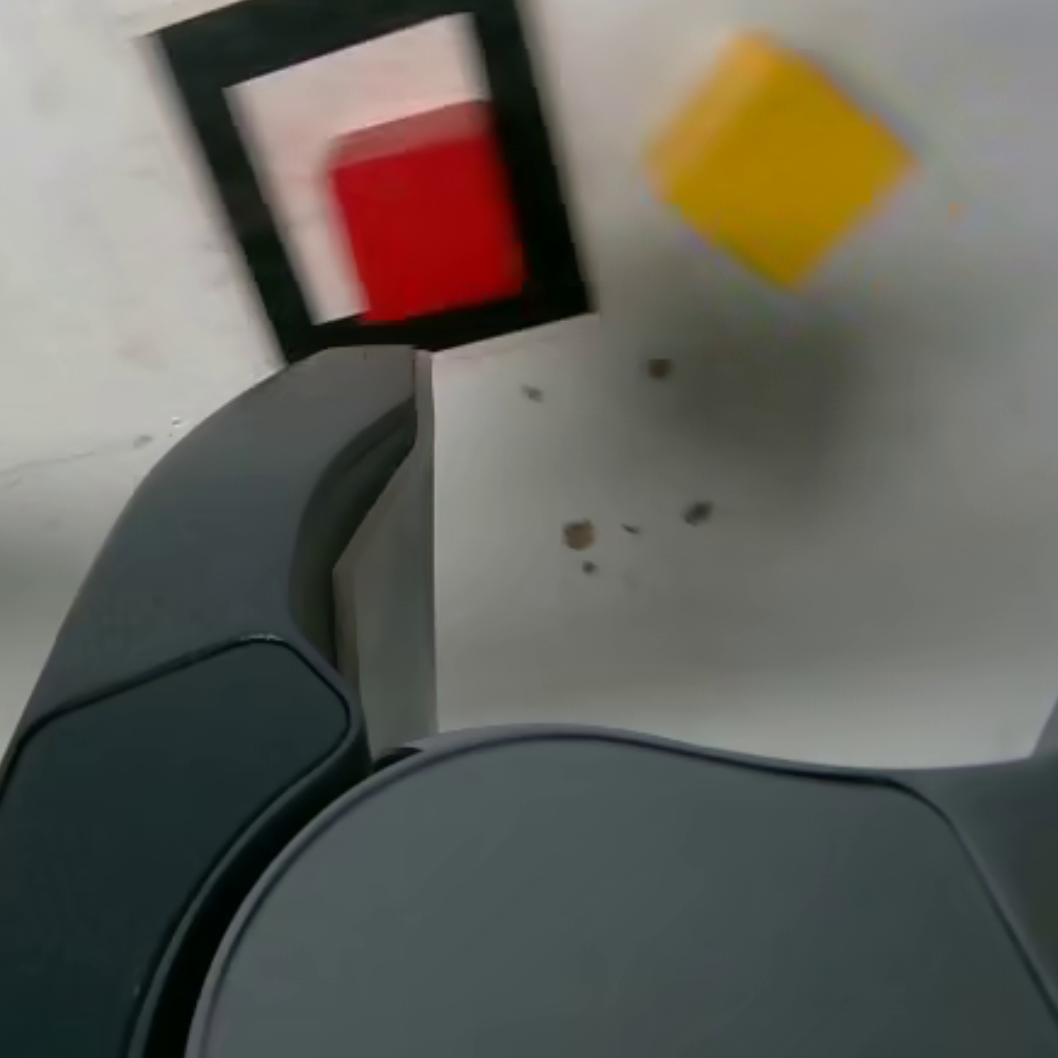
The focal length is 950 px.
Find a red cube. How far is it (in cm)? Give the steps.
Position in the image: (425, 217)
Opposite edges: (400, 119), (448, 310)
Apparent size = sqrt((448 - 400)^2 + (310 - 119)^2) = 197 px
True size: about 5.0 cm
Distance from the camera = focal length * true size / apparent size = 950 * 5.0 / 197 = 24.1 cm
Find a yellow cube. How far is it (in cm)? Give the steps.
Position in the image: (777, 154)
Opposite edges: (680, 81), (853, 231)
Apparent size = sqrt((853 - 680)^2 + (231 - 81)^2) = 229 px
True size: about 5.9 cm
Distance from the camera = focal length * true size / apparent size = 950 * 5.9 / 229 = 24.5 cm
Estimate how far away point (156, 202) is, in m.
0.27
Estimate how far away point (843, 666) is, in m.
0.34
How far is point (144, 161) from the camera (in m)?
0.26
